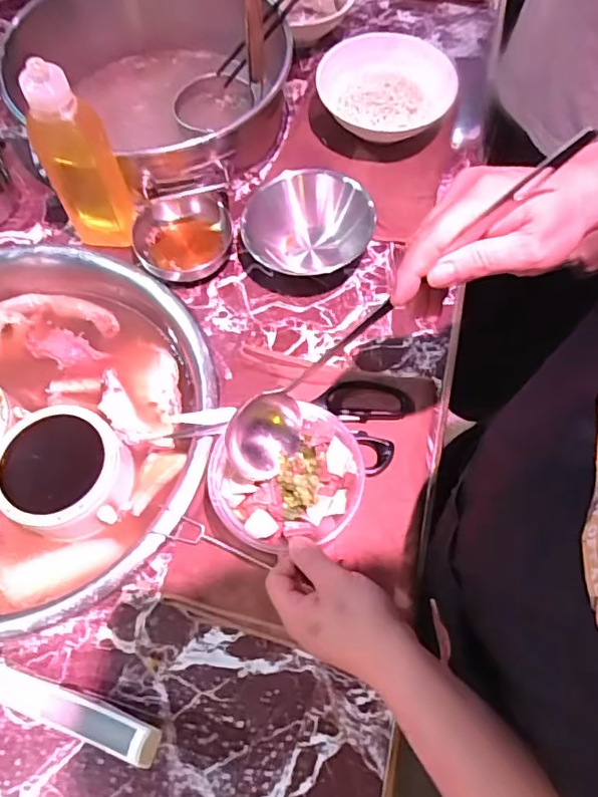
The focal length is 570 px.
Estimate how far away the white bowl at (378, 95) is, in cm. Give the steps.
Endpoints: (315, 84), (459, 85)
Real size ≈ 18.6 cm
Size in pixels = √((459 - 315)² + (85 - 84)²) = 144 px
Depth = focal length · real size / size in pixels = 570 · 18.6 / 144 = 73.6 cm
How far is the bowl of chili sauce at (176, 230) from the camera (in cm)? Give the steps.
Endpoints: (132, 236), (233, 236)
Real size ≈ 11.9 cm
Size in pixels = 233 - 132 = 101 px
Depth = focal length · real size / size in pixels = 570 · 11.9 / 101 = 67.2 cm
